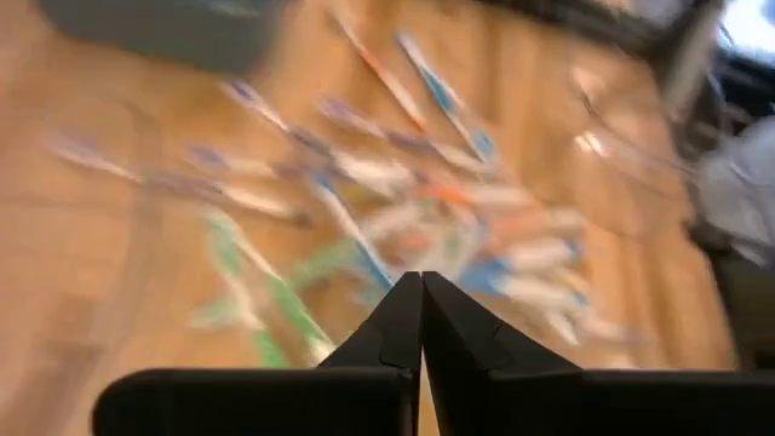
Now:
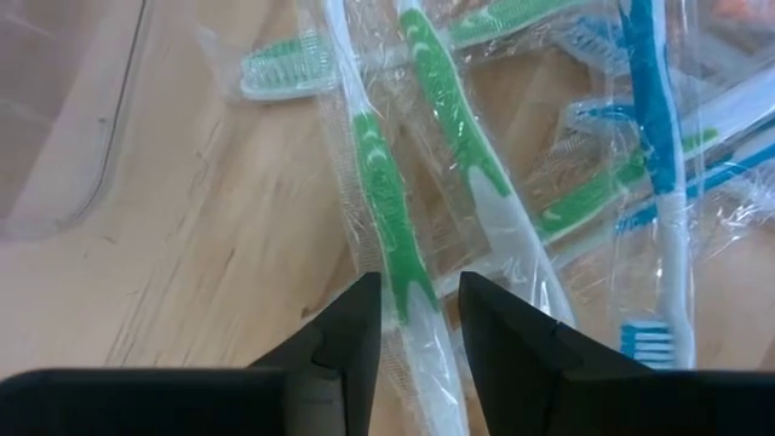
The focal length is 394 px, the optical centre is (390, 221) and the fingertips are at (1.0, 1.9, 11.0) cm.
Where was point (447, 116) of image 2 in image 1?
[295, 318]
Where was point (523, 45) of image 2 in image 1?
[325, 279]
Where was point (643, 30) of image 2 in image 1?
[376, 264]
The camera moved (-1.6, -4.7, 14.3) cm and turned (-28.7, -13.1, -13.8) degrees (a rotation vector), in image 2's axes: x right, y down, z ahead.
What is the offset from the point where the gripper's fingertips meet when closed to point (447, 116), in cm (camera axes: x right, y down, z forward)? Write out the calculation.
In image 1: (295, 318)
Lens distortion: small
With the camera's turn undone = (295, 318) rotated by (28.7, 13.1, 13.8) degrees = (391, 103)
Shift in x = 391 - 447 = -56 px
Pixels from centre = 391 - 390 = 1 px
Depth = (focal length * move right - pixels from centre * move ahead) / shift = (394 * (-1.6) - 1 * 14.3) / (-56) = (-630.4 - 14.3) / (-56) = -644.7 / (-56) = 11.5 cm
Right of the camera = (x - centre x) * depth / focal length = (447 - 390) * 11.5 / 394 = 1.7 cm
Down from the camera = (y - centre y) * depth / focal length = (116 - 221) * 11.5 / 394 = -3.1 cm
Offset = (right, down, depth) - fingertips = (1.7, -3.1, 11.5) - (1.0, 1.9, 11.0) = (0.7, -5.0, 0.5) cm
Is that point where the fingertips would close? no
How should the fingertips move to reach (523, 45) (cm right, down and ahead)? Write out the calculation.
In image 1: (325, 279)
Lens distortion: small
With the camera's turn undone = (325, 279) rotated by (28.7, 13.1, 13.8) degrees = (428, 70)
Shift in x = 428 - 523 = -95 px
Pixels from centre = 428 - 390 = 38 px
Depth = (focal length * move right - pixels from centre * move ahead) / shift = (394 * (-1.6) - 38 * 14.3) / (-95) = (-630.4 - 543.4) / (-95) = -1173.8 / (-95) = 12.4 cm
Right of the camera = (x - centre x) * depth / focal length = (523 - 390) * 12.4 / 394 = 4.2 cm
Down from the camera = (y - centre y) * depth / focal length = (45 - 221) * 12.4 / 394 = -5.5 cm
Offset = (right, down, depth) - fingertips = (4.2, -5.5, 12.4) - (1.0, 1.9, 11.0) = (3.2, -7.4, 1.4) cm
Is that point where the fingertips would close? no
